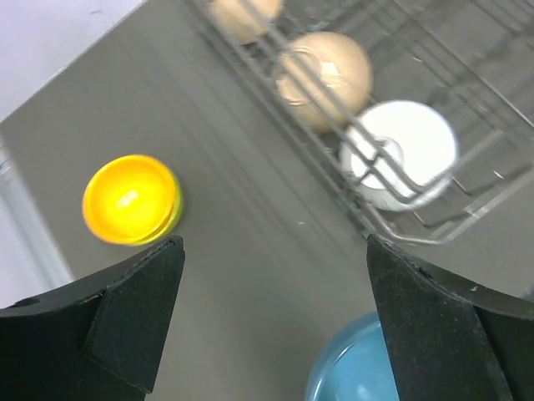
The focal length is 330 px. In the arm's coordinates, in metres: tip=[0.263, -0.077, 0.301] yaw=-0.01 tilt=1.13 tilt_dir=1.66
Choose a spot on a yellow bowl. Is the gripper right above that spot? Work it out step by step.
Yellow bowl: at (131, 199)
Going straight down, the gripper lands at: (322, 269)
Error right in the picture ≈ -0.241 m
Error up in the picture ≈ 0.090 m
Picture right, in the arm's axes = (cos(yaw), sin(yaw)) = (cos(-0.01), sin(-0.01)) = (1.000, -0.010)
Picture up, in the arm's axes = (-sin(yaw), cos(yaw)) = (0.010, 1.000)
Move = error right × picture right + error up × picture up = -0.241 × (1.000, -0.010) + 0.090 × (0.010, 1.000) = (-0.240, 0.092) m
New position = tip + move = (0.263, -0.077) + (-0.240, 0.092) = (0.023, 0.015) m
Length of the move = √((-0.240)² + 0.092²) = 0.257 m
Lined up (within 0.02 m)? 0.257 ≥ 0.02, so no
